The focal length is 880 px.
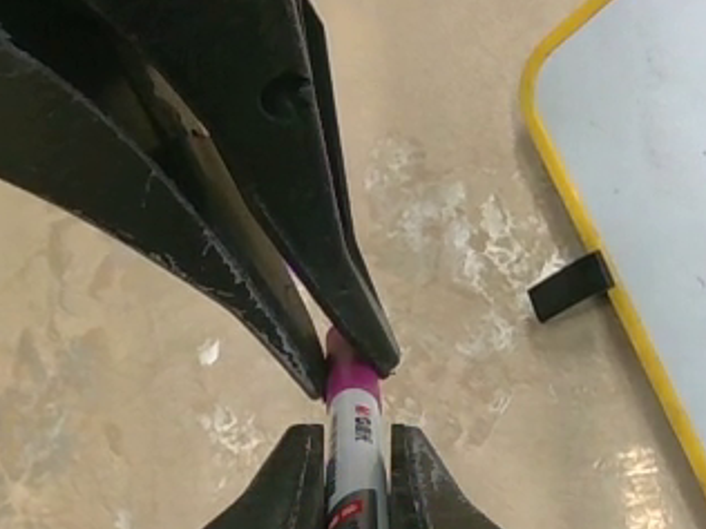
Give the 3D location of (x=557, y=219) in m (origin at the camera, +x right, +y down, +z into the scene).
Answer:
(0.075, -0.016, 0.323)

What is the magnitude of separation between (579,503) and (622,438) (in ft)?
0.09

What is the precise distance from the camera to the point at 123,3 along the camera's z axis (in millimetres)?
103

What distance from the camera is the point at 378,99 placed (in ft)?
1.16

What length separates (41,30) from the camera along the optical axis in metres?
0.11

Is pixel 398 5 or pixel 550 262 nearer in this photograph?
pixel 550 262

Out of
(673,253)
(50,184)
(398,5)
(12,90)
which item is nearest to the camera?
(12,90)

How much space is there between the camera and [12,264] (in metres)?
0.36

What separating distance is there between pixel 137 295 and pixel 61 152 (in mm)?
229

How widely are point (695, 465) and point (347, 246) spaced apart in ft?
0.53

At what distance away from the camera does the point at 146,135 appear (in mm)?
137

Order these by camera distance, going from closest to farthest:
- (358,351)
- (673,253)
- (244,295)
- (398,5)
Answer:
(244,295) → (358,351) → (673,253) → (398,5)

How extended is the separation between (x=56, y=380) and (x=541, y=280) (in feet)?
0.62

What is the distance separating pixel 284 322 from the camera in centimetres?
17.4

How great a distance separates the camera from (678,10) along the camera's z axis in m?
0.28

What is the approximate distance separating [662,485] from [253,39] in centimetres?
23.0

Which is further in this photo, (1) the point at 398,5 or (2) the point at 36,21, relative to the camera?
(1) the point at 398,5

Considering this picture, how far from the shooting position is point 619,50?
28.9 cm

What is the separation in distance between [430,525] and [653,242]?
206 mm

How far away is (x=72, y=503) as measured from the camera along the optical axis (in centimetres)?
32.8

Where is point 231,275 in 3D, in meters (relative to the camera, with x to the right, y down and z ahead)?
(-0.022, 0.002, 0.158)

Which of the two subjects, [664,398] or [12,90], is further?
[664,398]

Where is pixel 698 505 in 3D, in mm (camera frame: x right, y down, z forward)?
(115, 80, 284)
